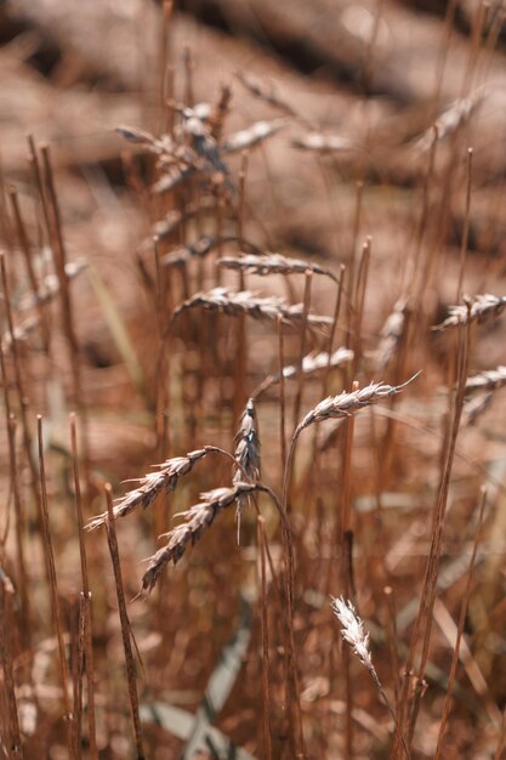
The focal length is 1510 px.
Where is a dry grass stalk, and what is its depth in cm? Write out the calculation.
Position in the image: (53, 594)
Edges: (39, 414), (73, 756)
Size in the image = √((73 - 39)² + (756 - 414)²) = 344 px
Actual size ≈ 18.0 cm
Distance from the camera = focal length · actual size / size in the image = 1510 · 18.0 / 344 = 79.0 cm
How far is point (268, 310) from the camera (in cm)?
90.9
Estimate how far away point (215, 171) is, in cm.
100.3
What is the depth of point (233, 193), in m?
1.04
